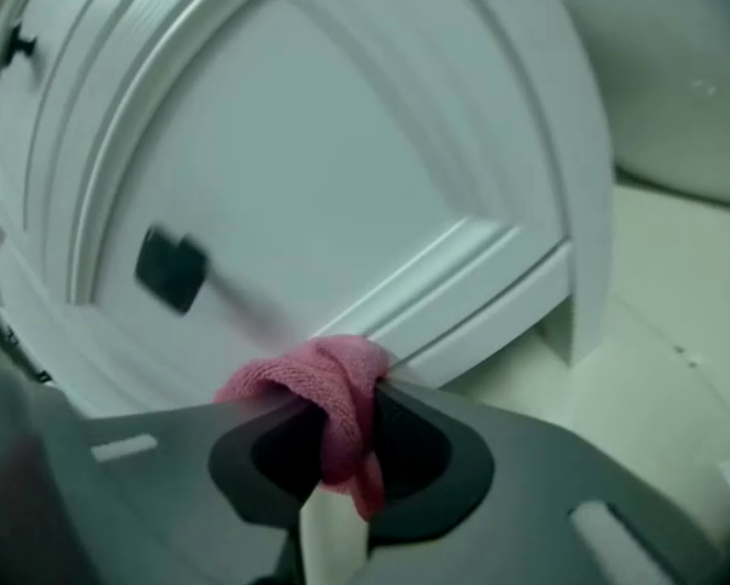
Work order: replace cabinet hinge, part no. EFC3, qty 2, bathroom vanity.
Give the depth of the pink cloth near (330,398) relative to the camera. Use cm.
8.9
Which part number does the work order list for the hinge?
EFC3
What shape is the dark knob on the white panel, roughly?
Roughly square, blocky
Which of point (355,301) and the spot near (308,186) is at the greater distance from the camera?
point (355,301)
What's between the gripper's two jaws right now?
A pink cloth is between the gripper's jaws.
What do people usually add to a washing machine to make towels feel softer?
Fabric softener
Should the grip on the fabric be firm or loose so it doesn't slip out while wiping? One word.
Firm
